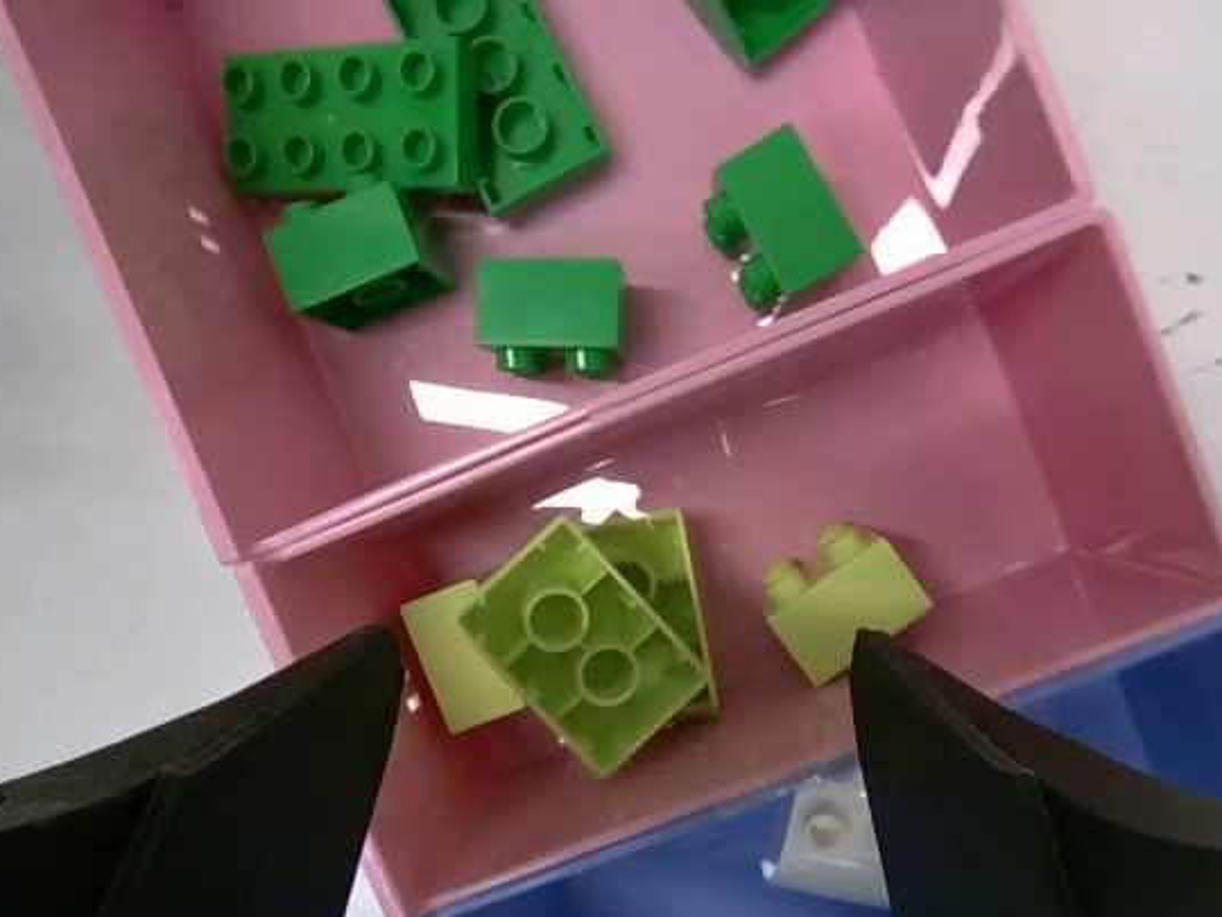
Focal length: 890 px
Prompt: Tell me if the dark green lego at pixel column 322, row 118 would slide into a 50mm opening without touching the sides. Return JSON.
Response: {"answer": true}

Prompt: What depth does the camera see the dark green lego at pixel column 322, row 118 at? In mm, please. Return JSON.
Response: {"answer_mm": 204}

